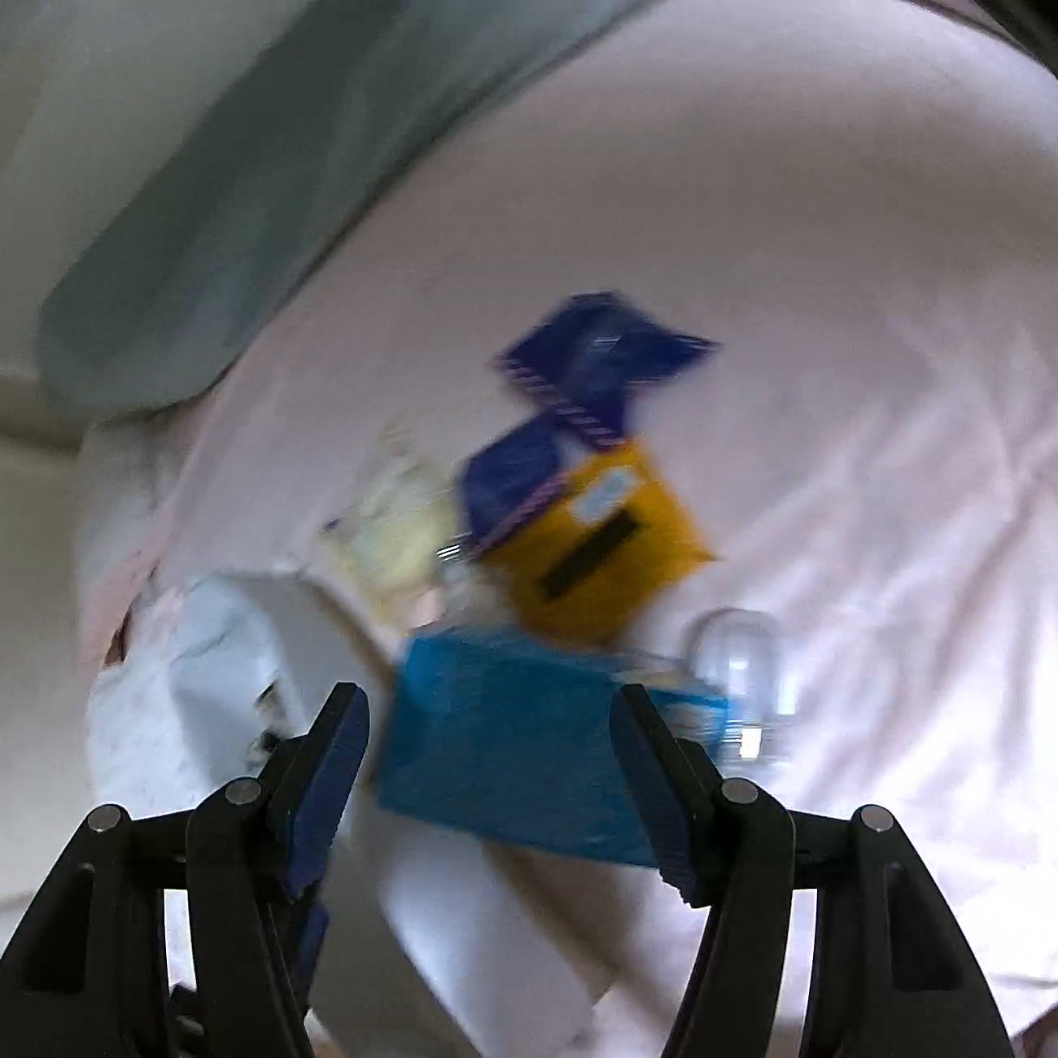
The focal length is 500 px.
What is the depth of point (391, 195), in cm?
40.4
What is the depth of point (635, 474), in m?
0.208
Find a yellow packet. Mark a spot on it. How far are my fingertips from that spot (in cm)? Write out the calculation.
Where the fingertips would meet: at (483, 701), depth ~ 12.9 cm
Yellow packet: at (583, 567), depth ~ 21.3 cm
Ahead = object depth - fingertip depth = 21.3 - 12.9 = 8.4 cm
Right of the fingertips ~ 4.3 cm
Down from the fingertips ~ -3.5 cm
Distance = sqrt(ahead**2 + right**2 + down**2) = sqrt(8.4**2 + 4.3**2 + (-3.5)**2) = 10.1 cm
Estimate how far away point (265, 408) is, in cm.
47.5
